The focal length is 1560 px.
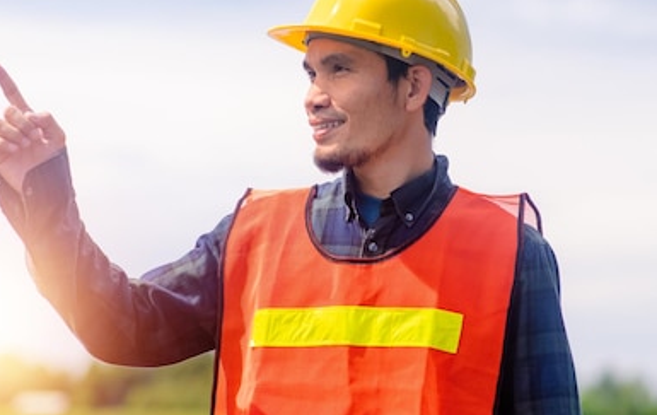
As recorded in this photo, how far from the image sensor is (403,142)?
11.9 feet

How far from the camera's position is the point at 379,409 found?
11.3 ft

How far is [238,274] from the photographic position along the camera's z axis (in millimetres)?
3667

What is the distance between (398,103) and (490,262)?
1.40 feet

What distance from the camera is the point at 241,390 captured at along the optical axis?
355 centimetres

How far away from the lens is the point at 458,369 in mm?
3437

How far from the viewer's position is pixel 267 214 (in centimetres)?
372

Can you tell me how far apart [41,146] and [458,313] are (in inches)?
39.1

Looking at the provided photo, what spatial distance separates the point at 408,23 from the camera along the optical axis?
3680mm

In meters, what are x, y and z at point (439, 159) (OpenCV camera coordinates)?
(0.27, -0.11, 3.72)

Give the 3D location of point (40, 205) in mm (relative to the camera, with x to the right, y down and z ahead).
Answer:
(-638, -4, 3463)

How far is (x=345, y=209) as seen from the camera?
3.65 m

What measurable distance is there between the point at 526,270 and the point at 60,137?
109 centimetres

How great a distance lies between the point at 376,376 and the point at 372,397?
5 centimetres

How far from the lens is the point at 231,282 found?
3.67 meters

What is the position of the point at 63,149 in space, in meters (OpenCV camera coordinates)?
(-0.59, -0.13, 3.48)

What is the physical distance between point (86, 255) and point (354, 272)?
605mm

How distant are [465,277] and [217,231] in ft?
2.10
